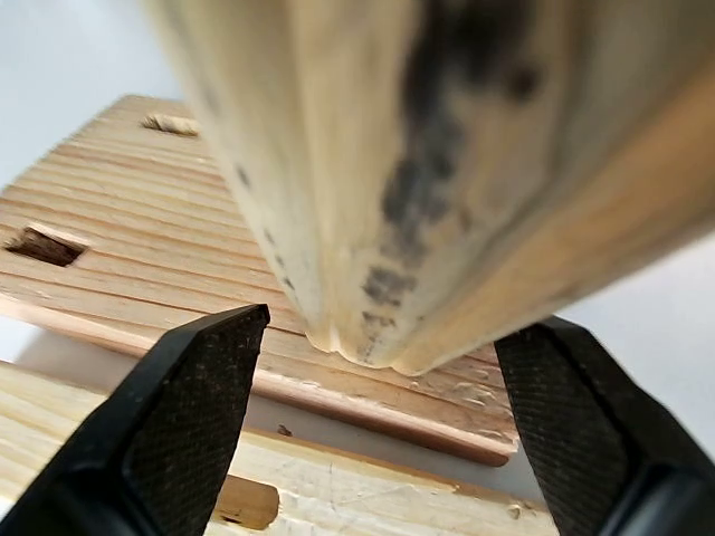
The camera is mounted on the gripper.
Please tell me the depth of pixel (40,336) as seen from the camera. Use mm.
about 129 millimeters
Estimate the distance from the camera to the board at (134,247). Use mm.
about 129 millimeters
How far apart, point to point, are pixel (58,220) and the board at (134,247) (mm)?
about 39 millimeters
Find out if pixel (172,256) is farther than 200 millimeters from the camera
nope
